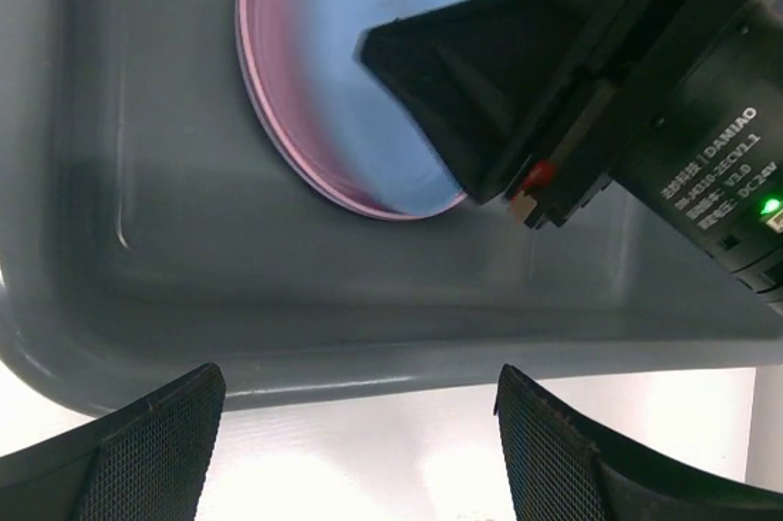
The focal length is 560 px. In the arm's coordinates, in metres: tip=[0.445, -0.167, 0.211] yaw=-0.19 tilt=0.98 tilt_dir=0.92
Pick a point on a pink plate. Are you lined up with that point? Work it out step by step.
Pink plate: pixel (267, 16)
Going straight down, the gripper lands at: (275, 352)
Error right in the image ~ 0.038 m
Error up in the image ~ 0.167 m
Image right, in the arm's axes = (cos(yaw), sin(yaw)) = (cos(-0.19), sin(-0.19)) = (0.982, -0.189)
Image up, in the arm's axes = (-sin(yaw), cos(yaw)) = (0.189, 0.982)
Move = error right * image right + error up * image up = 0.038 * (0.982, -0.189) + 0.167 * (0.189, 0.982) = (0.069, 0.157) m
Goal = tip + move = (0.445, -0.167) + (0.069, 0.157) = (0.514, -0.010) m
Length of the move = sqrt(0.069**2 + 0.157**2) = 0.171 m
Lined up (within 0.02 m)? 0.171 >= 0.02, so no
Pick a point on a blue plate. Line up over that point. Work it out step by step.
Blue plate: pixel (348, 0)
Going straight down, the gripper lands at: (275, 352)
Error right in the image ~ 0.088 m
Error up in the image ~ 0.189 m
Image right, in the arm's axes = (cos(yaw), sin(yaw)) = (cos(-0.19), sin(-0.19)) = (0.982, -0.189)
Image up, in the arm's axes = (-sin(yaw), cos(yaw)) = (0.189, 0.982)
Move = error right * image right + error up * image up = 0.088 * (0.982, -0.189) + 0.189 * (0.189, 0.982) = (0.122, 0.169) m
Goal = tip + move = (0.445, -0.167) + (0.122, 0.169) = (0.567, 0.002) m
Length of the move = sqrt(0.122**2 + 0.169**2) = 0.208 m
Lined up already (within 0.02 m)? 0.208 >= 0.02, so no
